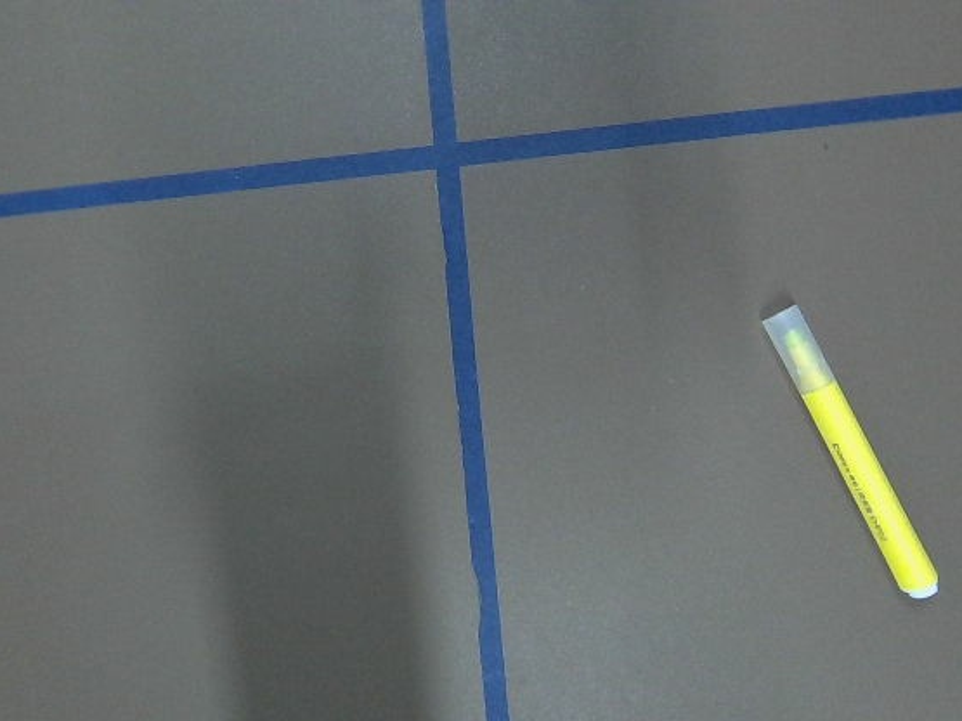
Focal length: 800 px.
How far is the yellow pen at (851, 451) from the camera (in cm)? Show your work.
Physical size ≈ 13.5 cm
Opposite edges: (779, 312), (927, 597)
Size in pixels = √((927 − 779)² + (597 − 312)²) = 321 px
Distance = focal length × physical size / size in pixels = 800 × 13.5 / 321 = 33.6 cm
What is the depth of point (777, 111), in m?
0.339
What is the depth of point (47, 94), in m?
0.355
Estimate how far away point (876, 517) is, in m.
0.337
